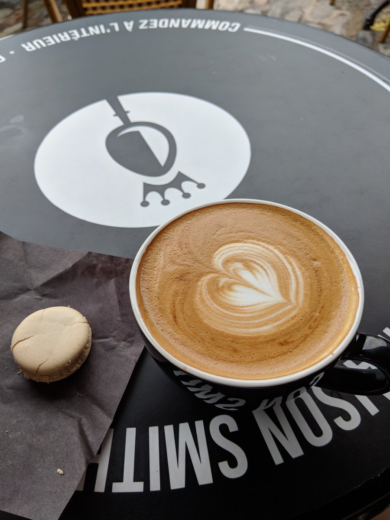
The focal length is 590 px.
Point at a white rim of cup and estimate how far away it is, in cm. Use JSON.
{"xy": [233, 379], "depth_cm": 24.6}
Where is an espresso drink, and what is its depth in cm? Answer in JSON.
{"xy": [246, 291], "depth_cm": 28.6}
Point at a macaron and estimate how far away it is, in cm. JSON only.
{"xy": [51, 343], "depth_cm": 30.5}
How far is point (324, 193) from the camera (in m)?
0.381
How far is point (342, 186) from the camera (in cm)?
38.5
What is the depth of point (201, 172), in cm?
39.8
